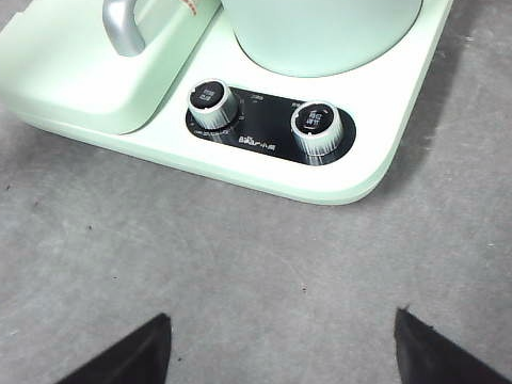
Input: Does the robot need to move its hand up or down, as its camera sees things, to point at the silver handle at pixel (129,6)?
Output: up
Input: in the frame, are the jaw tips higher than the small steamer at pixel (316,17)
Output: no
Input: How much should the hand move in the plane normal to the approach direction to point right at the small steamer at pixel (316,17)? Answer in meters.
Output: right: 0.022 metres, then up: 0.077 metres
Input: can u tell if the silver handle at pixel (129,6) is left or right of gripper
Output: left
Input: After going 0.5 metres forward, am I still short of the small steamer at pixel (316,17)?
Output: no
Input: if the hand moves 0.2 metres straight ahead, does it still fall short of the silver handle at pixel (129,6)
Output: yes
